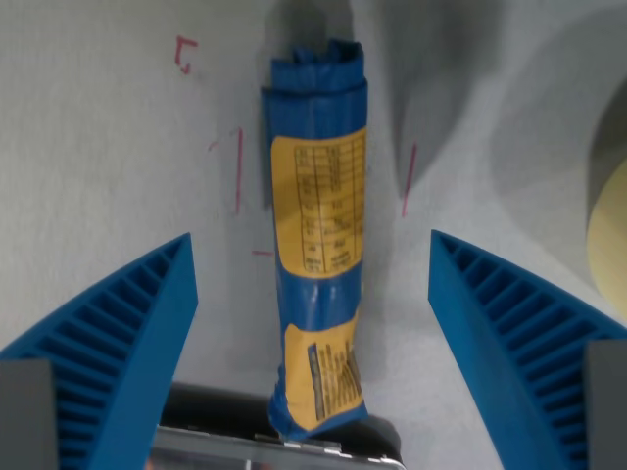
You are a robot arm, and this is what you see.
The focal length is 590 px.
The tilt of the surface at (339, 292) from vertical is 64 deg.
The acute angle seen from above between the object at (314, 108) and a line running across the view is 88 deg.
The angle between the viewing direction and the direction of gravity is 24 deg.
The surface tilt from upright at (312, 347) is 81 deg.
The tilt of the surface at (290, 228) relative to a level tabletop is 32 deg.
